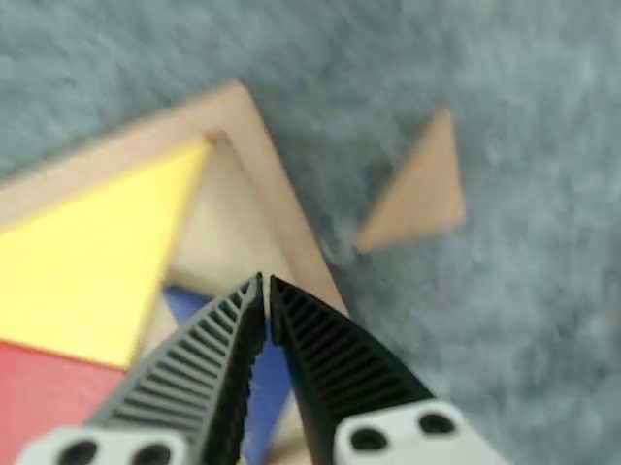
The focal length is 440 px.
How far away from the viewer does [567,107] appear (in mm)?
139

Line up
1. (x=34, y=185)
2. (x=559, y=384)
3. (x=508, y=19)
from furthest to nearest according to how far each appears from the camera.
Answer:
1. (x=559, y=384)
2. (x=508, y=19)
3. (x=34, y=185)

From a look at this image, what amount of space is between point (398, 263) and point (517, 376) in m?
0.063

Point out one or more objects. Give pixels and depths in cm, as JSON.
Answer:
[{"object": "tan triangle", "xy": [418, 194], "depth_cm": 12.7}, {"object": "yellow triangle", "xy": [88, 263], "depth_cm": 12.4}]

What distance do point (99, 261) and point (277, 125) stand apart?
0.208 feet

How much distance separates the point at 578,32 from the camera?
135 mm

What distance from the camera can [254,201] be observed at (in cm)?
12.6

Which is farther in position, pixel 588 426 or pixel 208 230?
pixel 588 426

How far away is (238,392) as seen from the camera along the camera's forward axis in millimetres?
94

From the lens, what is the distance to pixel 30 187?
11.1 cm

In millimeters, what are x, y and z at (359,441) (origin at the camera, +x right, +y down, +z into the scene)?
(8, 34, 72)

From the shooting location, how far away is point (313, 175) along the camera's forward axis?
0.131 m

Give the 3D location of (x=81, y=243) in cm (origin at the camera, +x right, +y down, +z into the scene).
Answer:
(-6.4, 0.2, 12.2)

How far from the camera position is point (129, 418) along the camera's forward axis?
0.077 m

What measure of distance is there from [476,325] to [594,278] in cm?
4.5

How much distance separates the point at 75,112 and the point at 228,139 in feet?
0.136

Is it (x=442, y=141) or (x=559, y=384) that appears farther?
(x=559, y=384)

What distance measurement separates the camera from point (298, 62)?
0.125 meters
